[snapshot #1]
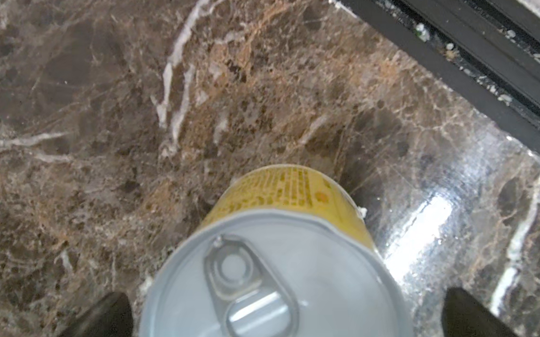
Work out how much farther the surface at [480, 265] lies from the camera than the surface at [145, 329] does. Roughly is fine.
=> My estimate is 5 centimetres.
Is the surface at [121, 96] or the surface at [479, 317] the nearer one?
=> The surface at [479, 317].
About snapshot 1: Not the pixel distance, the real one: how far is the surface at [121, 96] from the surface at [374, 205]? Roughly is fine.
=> Approximately 12 centimetres.
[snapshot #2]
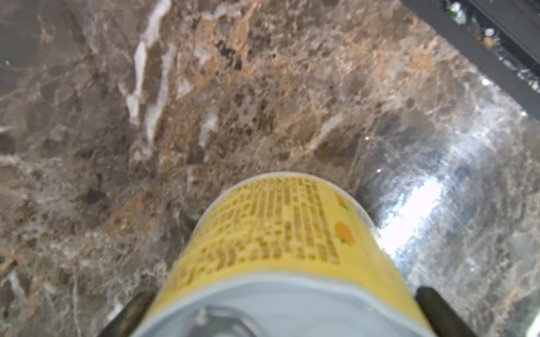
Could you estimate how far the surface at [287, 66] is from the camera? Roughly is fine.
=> Somewhere near 11 centimetres.
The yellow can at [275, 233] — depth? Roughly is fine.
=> Approximately 7 centimetres.
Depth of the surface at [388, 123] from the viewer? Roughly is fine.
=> 11 centimetres, roughly.
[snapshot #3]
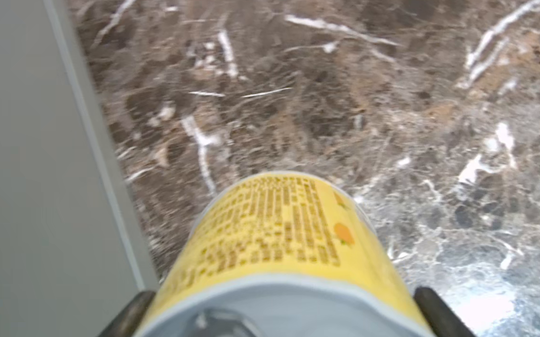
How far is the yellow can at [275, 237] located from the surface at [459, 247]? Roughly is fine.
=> I'd say 19 centimetres.
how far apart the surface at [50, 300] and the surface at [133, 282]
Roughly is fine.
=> The distance is about 6 centimetres.
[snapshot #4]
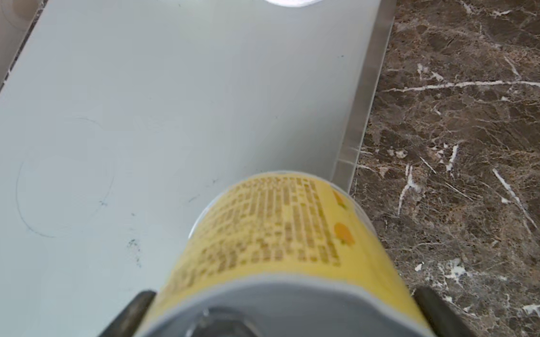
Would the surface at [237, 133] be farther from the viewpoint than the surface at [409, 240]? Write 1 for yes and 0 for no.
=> 0
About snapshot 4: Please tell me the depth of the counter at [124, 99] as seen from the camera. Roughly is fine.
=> Estimated at 18 centimetres.
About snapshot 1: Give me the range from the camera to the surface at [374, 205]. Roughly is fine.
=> Approximately 15 centimetres.
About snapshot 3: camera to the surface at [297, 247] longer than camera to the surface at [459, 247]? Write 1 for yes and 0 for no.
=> 0
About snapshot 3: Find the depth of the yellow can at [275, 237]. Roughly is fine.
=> 7 centimetres or so.
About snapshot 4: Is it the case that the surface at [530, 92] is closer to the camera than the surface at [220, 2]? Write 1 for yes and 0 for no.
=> 0
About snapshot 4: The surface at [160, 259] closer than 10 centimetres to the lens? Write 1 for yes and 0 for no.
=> 0
